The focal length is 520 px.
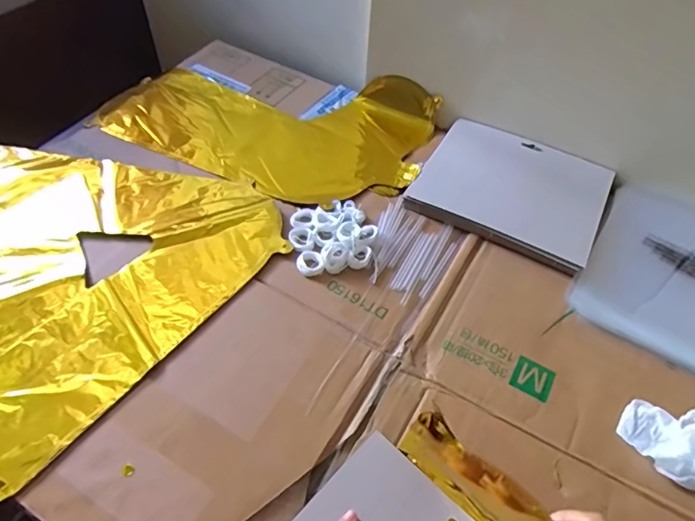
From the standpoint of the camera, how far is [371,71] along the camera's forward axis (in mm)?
681

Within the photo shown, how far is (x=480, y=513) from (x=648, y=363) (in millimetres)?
220

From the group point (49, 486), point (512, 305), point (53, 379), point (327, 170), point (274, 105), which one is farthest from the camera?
point (274, 105)

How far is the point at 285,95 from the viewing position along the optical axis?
0.710 m

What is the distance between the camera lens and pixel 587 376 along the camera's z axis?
0.460m

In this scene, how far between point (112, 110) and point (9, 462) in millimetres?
459

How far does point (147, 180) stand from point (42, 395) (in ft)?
0.837

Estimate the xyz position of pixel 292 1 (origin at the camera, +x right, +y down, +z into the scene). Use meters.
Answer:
(-0.126, -0.593, 1.187)

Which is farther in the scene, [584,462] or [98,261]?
[98,261]

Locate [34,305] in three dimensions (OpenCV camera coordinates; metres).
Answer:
(-0.286, 0.041, 0.473)

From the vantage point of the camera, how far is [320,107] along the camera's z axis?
691 millimetres

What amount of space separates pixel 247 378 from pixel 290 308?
79 millimetres

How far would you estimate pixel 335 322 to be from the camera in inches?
19.02

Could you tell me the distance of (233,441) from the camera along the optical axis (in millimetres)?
410

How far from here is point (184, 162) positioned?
1.988 ft

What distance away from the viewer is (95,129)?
651mm

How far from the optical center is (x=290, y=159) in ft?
2.032

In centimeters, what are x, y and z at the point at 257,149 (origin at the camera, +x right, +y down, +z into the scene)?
(-10.8, -13.4, 62.5)

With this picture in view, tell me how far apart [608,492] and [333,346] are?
0.803 feet

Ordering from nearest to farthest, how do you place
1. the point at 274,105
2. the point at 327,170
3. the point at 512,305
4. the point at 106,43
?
the point at 512,305 < the point at 327,170 < the point at 274,105 < the point at 106,43

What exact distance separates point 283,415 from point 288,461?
1.47 inches

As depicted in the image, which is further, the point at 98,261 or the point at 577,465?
the point at 98,261
